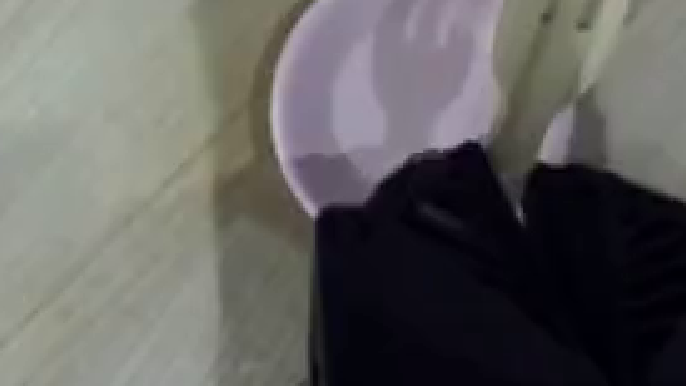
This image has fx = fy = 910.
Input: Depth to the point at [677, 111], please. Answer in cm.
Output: 25.6 cm
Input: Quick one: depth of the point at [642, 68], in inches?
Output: 9.9 in
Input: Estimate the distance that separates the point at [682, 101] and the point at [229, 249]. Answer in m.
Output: 0.131 m
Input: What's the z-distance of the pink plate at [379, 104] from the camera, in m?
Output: 0.237 m
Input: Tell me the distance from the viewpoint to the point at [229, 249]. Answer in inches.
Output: 9.6 in
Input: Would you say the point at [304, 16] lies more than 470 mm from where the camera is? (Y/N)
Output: N
